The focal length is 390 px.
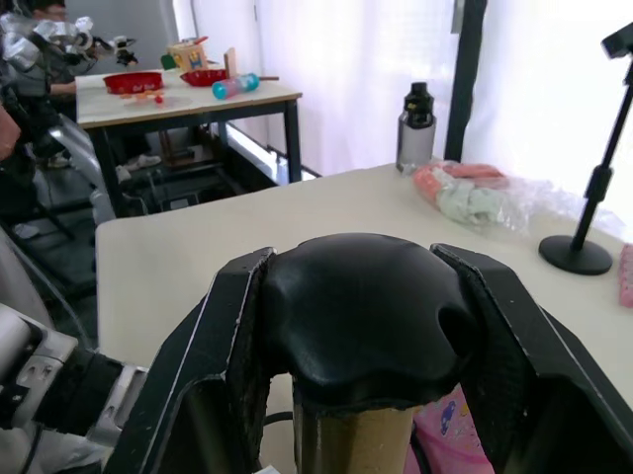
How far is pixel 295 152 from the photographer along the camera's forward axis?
5.262 ft

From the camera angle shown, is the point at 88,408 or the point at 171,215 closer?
the point at 88,408

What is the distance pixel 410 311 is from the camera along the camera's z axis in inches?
2.58

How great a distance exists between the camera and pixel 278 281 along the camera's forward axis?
7.5 cm

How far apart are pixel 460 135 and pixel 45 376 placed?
39.96 inches

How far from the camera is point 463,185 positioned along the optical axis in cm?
72.2

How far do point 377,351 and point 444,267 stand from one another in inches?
1.00

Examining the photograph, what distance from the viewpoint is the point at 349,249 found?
0.254 ft

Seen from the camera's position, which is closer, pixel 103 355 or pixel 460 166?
pixel 103 355

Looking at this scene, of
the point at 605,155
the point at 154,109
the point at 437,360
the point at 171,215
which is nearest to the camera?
the point at 437,360

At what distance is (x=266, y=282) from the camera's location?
0.08 m

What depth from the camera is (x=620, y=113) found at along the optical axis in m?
0.50

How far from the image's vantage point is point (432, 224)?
0.71m

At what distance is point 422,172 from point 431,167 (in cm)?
2.2

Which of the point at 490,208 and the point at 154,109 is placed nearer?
the point at 490,208

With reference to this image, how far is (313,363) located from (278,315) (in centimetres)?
1.1

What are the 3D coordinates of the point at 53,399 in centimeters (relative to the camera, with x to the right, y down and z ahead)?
(-18.9, 12.0, 27.5)

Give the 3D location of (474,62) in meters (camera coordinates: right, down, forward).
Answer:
(0.392, -0.424, 0.942)

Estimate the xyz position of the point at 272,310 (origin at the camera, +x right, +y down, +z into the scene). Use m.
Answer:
(-0.008, 0.014, 0.071)

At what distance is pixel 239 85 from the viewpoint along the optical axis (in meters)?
1.53

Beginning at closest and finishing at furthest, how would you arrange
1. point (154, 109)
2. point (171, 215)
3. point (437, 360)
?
point (437, 360), point (171, 215), point (154, 109)

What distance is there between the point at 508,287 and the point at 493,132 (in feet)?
3.29

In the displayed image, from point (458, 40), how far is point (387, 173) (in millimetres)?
393
